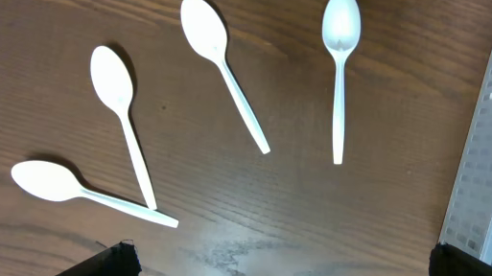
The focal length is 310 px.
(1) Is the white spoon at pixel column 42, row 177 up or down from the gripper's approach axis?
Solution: down
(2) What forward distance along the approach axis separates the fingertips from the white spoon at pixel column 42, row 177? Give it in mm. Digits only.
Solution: 195
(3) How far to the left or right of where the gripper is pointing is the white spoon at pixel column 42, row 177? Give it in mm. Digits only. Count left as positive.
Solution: 240
